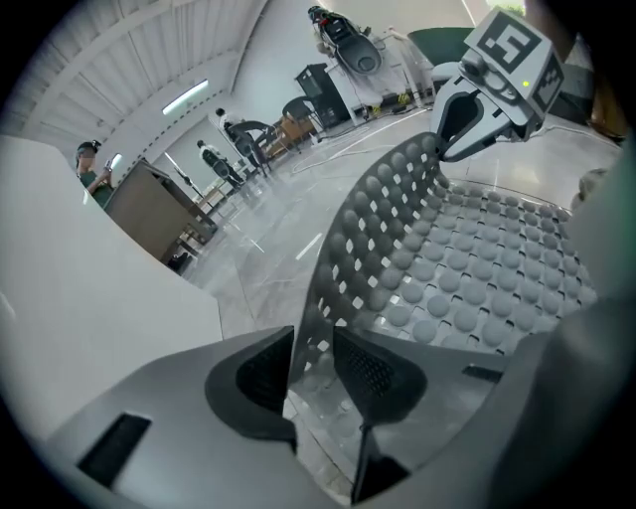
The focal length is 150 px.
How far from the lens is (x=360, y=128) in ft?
2.797

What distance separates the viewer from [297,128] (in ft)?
7.786

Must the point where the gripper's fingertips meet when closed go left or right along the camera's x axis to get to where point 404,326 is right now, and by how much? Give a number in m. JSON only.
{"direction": "right", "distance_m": 0.071}

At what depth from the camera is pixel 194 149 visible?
3036 mm

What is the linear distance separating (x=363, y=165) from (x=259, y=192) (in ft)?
2.714

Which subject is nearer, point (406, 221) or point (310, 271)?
point (406, 221)

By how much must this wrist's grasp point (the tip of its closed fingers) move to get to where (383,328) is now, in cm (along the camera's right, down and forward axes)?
(5.2, 1.3, 1.3)

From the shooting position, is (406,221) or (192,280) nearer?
(406,221)

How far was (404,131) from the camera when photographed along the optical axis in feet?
1.471

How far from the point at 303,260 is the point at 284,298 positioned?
0.241 feet

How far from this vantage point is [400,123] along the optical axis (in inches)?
21.54

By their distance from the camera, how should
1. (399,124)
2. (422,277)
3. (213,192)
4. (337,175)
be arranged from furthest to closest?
(213,192) > (399,124) > (337,175) > (422,277)

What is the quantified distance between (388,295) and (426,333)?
50 millimetres

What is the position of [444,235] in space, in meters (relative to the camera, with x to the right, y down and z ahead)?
(0.141, -0.022, 0.136)

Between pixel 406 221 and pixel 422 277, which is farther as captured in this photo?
pixel 406 221

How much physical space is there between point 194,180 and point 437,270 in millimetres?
5386

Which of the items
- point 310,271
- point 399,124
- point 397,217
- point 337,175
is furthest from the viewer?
point 399,124

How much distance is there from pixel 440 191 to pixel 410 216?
0.226ft

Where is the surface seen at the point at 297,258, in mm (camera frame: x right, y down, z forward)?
(-35, 7, 278)

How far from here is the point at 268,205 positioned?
625 mm

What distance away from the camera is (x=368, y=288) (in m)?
0.135

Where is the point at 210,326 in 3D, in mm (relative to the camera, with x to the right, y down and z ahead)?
(-207, 139, 243)

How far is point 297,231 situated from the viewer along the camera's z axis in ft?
1.125

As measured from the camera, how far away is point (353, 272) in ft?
0.420

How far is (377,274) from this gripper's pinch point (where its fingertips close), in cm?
6.7

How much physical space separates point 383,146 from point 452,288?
527 millimetres

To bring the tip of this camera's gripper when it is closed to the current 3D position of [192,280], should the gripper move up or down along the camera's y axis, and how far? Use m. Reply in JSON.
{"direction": "down", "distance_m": 0.071}
